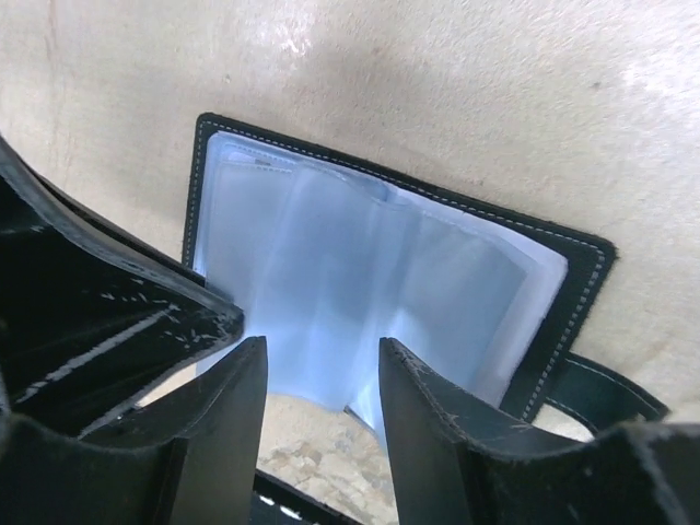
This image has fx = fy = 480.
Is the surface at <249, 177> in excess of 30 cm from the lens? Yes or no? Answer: No
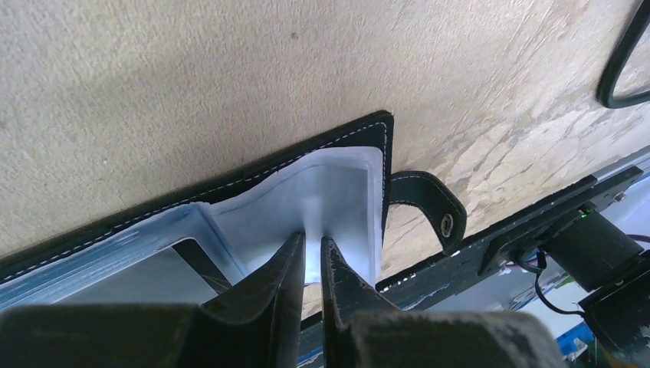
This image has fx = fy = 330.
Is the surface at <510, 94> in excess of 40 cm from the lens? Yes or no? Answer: No
